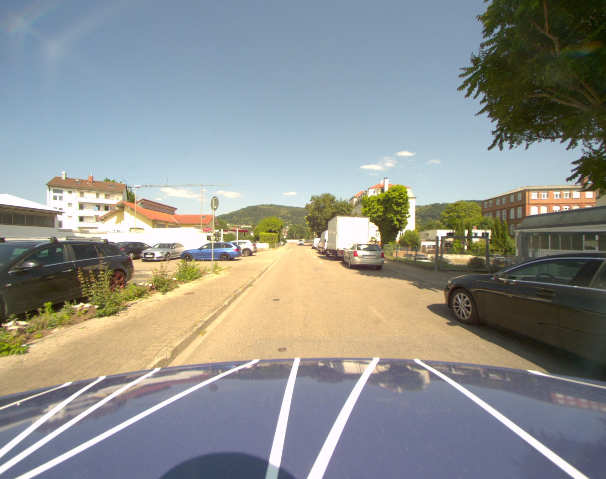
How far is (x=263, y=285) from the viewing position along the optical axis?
8754 millimetres

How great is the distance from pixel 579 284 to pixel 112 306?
25.7 ft

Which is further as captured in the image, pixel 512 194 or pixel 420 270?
pixel 512 194

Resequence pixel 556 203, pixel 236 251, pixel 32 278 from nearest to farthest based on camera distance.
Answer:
pixel 32 278, pixel 236 251, pixel 556 203

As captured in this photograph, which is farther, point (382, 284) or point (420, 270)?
point (420, 270)

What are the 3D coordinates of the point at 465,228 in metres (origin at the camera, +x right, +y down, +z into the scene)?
(49.03, -3.27, 71.67)

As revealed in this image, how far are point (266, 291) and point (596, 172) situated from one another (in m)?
11.0

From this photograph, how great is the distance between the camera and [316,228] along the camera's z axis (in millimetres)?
59891

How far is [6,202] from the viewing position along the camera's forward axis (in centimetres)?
1540

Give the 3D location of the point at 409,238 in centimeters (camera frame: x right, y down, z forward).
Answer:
(2693, -14, 5968)

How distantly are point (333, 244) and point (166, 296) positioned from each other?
12.8 meters

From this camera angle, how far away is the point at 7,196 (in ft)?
56.9

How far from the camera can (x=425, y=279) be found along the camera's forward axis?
11.8 meters

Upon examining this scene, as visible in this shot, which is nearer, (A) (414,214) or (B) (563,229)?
(B) (563,229)

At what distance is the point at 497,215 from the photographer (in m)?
70.5

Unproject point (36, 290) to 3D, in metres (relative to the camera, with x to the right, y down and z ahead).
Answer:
(-4.93, 0.95, 4.18)

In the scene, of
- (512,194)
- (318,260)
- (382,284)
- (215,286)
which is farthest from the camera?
(512,194)

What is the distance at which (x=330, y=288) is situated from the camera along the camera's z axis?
28.8ft

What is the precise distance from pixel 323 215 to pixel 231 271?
4283 cm

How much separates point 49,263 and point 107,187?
64625mm

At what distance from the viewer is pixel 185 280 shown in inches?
299

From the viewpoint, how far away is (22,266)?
13.6 feet

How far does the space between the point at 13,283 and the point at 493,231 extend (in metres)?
73.5
